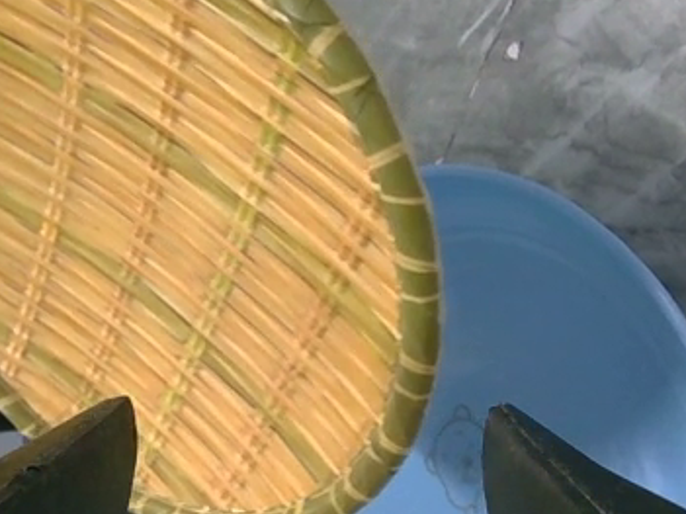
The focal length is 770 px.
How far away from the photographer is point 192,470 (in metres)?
0.219

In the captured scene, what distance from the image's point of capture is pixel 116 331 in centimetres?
21.9

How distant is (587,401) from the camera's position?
0.716ft

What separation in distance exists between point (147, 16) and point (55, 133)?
0.163 ft

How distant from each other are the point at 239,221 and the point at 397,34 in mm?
136

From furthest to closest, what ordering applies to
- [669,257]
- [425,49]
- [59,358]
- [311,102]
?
[425,49] → [59,358] → [669,257] → [311,102]

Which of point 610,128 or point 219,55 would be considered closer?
point 219,55

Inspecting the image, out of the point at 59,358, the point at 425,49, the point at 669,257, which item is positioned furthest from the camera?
the point at 425,49

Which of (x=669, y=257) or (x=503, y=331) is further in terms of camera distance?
(x=503, y=331)

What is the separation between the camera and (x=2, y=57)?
7.63 inches

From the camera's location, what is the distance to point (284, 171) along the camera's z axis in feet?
0.559

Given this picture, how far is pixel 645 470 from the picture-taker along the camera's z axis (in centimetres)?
20.1

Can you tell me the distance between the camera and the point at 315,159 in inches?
6.43

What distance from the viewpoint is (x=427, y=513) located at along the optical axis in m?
0.265

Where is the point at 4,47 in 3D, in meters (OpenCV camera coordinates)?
(-0.084, -0.051, 0.192)

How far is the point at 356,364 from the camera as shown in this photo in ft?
0.584

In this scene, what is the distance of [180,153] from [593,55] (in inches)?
4.85

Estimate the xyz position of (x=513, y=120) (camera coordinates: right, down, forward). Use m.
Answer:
(0.054, -0.043, 0.249)

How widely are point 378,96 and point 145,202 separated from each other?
0.268ft

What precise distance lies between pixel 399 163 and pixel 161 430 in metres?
0.121

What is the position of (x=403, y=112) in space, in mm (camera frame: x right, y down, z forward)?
(22, -52, 286)

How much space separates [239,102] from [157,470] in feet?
0.384
